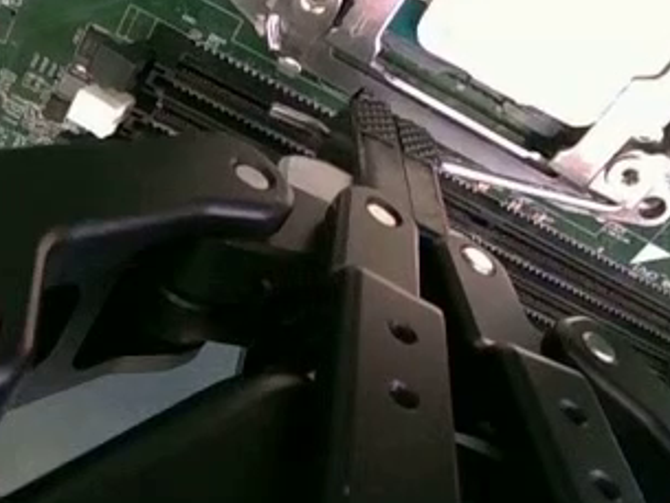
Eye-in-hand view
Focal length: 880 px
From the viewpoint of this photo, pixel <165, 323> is 10.7 cm away.
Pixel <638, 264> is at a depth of 18.9 cm.
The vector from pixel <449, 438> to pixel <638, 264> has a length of 12.2 cm.
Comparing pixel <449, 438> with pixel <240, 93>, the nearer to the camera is pixel <449, 438>.
